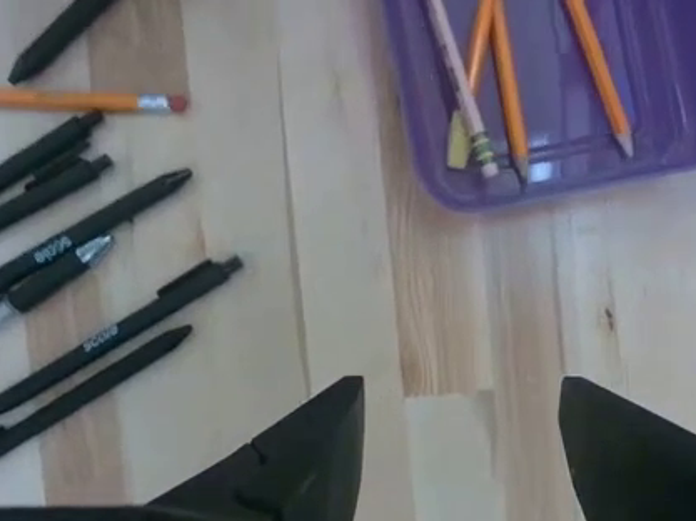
Q: If I'm facing the camera, should I look to my left or right of the black pen @ (156, 191) to find the dark pen @ (37, 289)?
[1] right [2] left
A: 1
Q: If someone said the dark pen @ (37, 289) is to the right of the black pen @ (156, 191) in this photo, would they be wrong?
[1] no [2] yes
A: 2
Q: In pixel coordinates with the origin at the top-left and y increasing downward, which has the larger y value: the black pen @ (156, 191) or the dark pen @ (37, 289)?
[1] the black pen [2] the dark pen
A: 2
Q: If a horizontal line swept down the image from its top edge, which would it touch first, the dark pen @ (37, 289) or the black pen @ (156, 191)?
[1] the dark pen [2] the black pen
A: 2
